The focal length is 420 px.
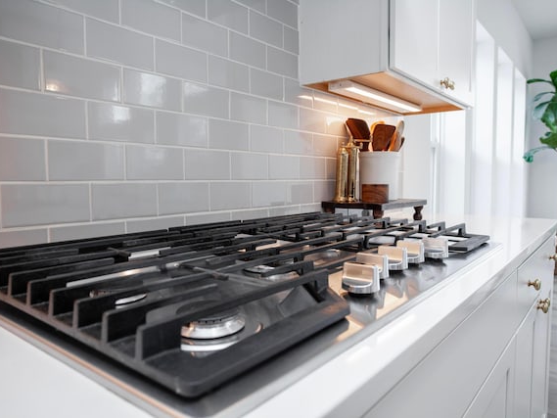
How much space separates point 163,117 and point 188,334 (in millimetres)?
757

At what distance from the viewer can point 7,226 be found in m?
0.78

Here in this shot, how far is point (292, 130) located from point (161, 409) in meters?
1.24

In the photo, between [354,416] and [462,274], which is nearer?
[354,416]

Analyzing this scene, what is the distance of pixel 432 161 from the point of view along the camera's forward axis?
125 inches

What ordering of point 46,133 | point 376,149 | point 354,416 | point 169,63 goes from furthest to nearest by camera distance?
point 376,149 > point 169,63 > point 46,133 > point 354,416

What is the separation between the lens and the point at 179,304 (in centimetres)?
50

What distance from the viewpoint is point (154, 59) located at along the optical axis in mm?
1006

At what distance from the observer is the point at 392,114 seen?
203 cm

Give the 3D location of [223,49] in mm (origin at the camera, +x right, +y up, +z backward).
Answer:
(-155, 451, -1186)

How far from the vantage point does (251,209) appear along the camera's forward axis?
130cm

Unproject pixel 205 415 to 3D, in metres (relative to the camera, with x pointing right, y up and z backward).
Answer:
(-0.05, -0.14, -0.28)

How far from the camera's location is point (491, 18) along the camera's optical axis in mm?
3304

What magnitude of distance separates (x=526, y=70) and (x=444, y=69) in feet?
12.7

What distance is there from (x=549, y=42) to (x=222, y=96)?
5278mm

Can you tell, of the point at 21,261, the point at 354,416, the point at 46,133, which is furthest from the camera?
the point at 46,133

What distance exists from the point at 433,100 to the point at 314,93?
57cm

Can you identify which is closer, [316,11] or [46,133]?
[46,133]

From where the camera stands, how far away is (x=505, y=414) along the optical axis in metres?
0.95

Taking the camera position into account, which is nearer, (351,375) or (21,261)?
(351,375)

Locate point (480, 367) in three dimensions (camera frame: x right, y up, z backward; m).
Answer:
(0.35, -0.28, -0.72)

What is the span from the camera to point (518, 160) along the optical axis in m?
4.55

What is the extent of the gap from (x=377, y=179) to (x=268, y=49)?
62 centimetres
